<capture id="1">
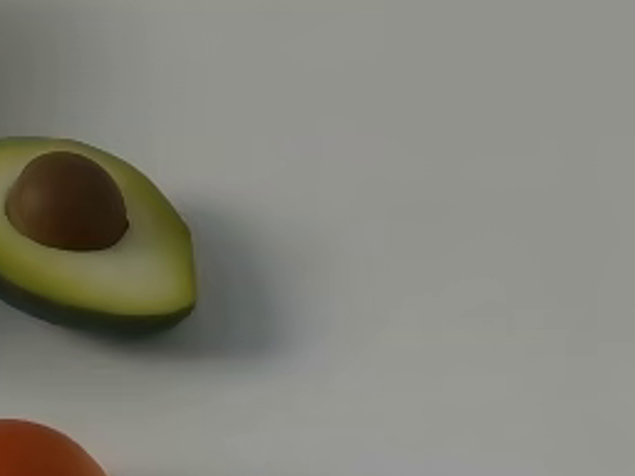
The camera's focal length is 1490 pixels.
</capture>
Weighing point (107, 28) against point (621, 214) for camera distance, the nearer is point (621, 214).
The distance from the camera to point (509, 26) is 585 mm.
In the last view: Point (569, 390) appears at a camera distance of 464 mm.
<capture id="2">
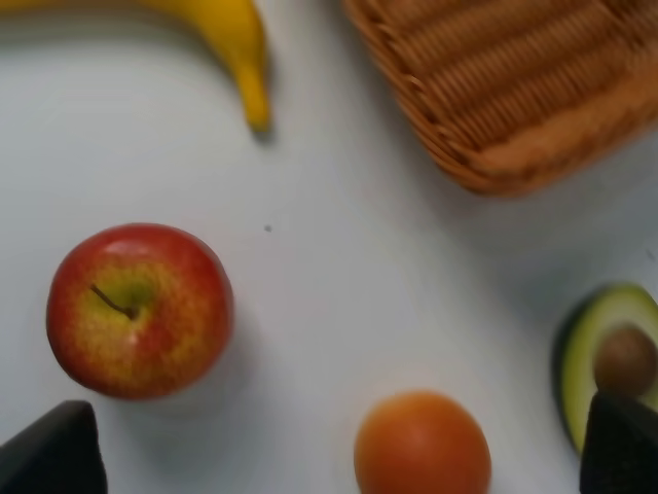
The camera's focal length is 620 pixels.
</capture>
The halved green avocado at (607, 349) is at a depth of 319 mm.
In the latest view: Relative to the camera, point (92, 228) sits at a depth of 335 mm.
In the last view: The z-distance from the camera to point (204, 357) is 269 mm.
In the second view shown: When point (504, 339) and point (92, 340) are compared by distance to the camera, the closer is point (92, 340).
